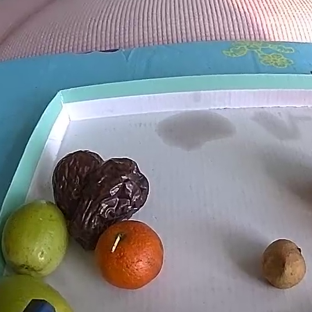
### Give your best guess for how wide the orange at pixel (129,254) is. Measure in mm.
35 mm

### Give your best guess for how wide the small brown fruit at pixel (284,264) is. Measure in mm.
23 mm

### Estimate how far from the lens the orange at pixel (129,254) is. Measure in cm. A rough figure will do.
17 cm

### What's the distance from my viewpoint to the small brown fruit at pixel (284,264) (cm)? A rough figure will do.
17 cm

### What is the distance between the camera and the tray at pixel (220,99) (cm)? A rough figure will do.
29 cm

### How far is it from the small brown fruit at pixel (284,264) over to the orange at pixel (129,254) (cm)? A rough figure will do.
8 cm

